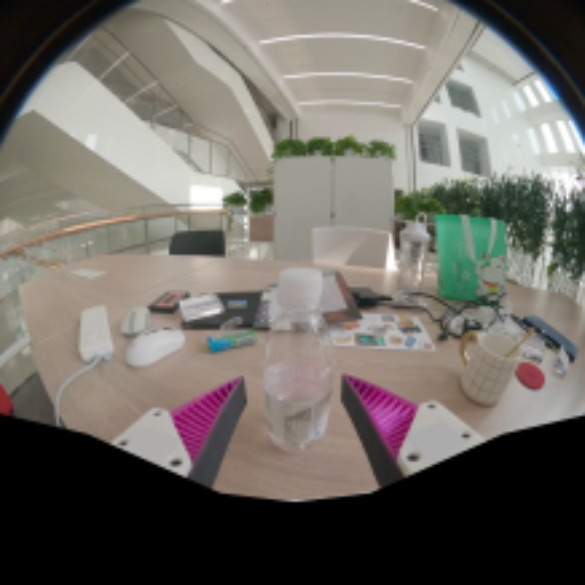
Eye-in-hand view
> Tell me the distance between the camera and point (315, 430).
roughly 0.17 m
> Relative to the camera, is the white jug-like container near (299, 299) farther off than the blue pen near (232, 342)?
no
> I want to know how far the green bag near (470, 253) is from point (385, 197).
roughly 2.37 m
> Estimate depth: point (487, 358).
roughly 0.20 m
